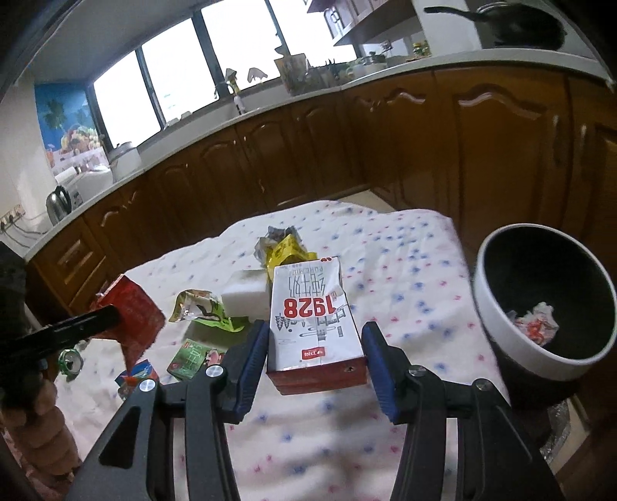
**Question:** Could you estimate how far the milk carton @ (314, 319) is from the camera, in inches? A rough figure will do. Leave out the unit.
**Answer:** 5

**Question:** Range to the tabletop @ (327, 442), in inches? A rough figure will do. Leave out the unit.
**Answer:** 6

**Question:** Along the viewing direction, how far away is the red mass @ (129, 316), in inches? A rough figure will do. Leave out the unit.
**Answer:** 6

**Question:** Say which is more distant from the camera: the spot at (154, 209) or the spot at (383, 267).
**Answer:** spot at (154, 209)

